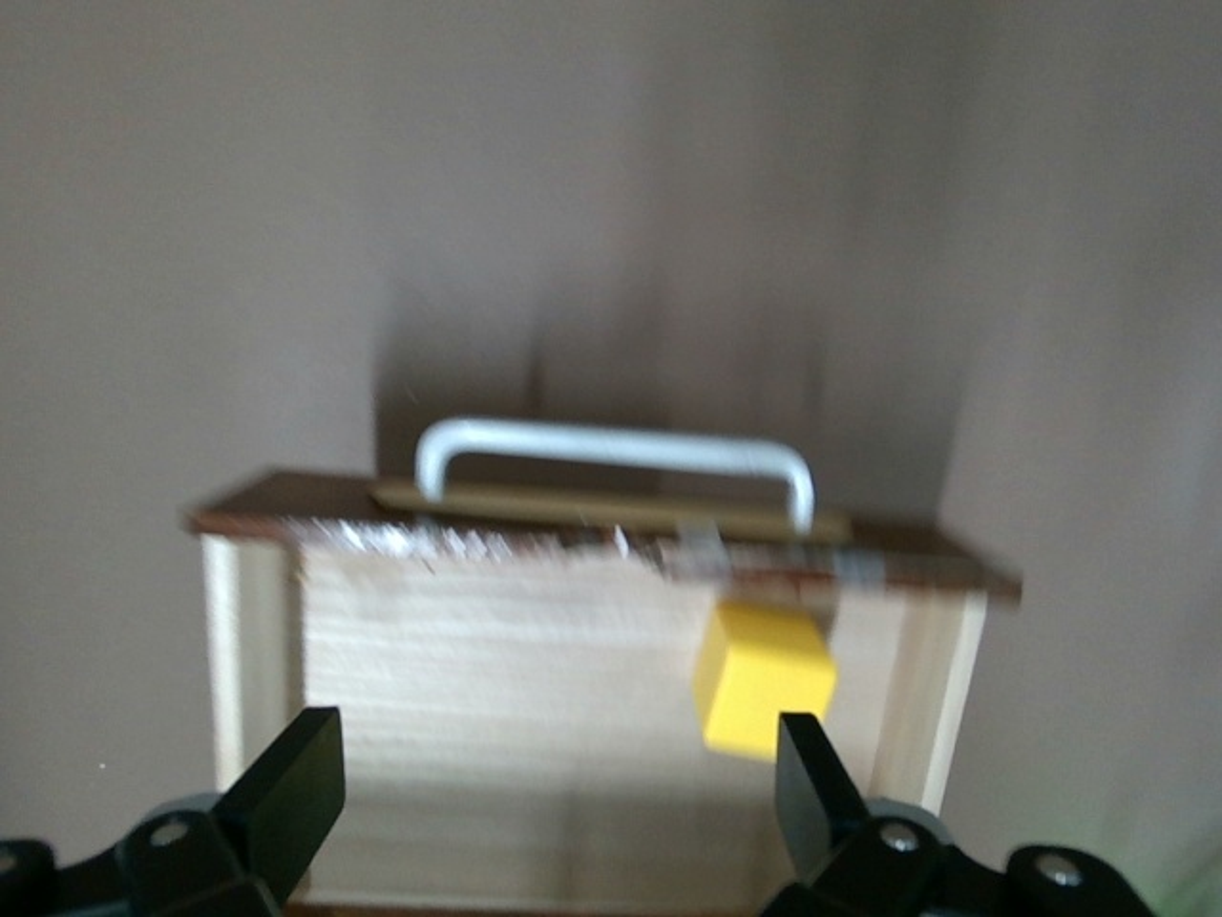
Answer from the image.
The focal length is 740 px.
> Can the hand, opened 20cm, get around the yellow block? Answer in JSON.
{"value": true}
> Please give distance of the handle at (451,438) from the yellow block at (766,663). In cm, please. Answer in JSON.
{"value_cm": 17.2}
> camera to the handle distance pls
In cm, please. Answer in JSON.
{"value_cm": 30.7}
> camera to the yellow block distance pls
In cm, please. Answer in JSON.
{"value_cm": 33.4}
